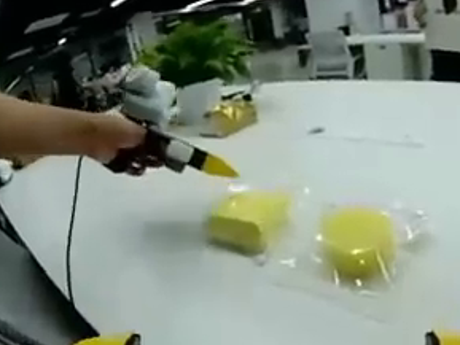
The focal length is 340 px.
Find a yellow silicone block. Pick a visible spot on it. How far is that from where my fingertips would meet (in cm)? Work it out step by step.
Where the fingertips would meet: pixel (309, 328), depth ≈ 12.8 cm
Yellow silicone block: pixel (358, 236), depth ≈ 32.6 cm
Forward = object depth − fingertip depth = 32.6 − 12.8 = 19.8 cm
Right of the fingertips ≈ 6.5 cm
Down from the fingertips ≈ -1.1 cm
Straight-line distance = √(forward² + right² + down²) = √(19.8² + 6.5² + (-1.1)²) = 20.9 cm
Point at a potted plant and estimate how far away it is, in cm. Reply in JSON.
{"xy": [202, 56], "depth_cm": 89.9}
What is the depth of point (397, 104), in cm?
85.1
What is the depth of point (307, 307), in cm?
30.5
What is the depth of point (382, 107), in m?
0.841
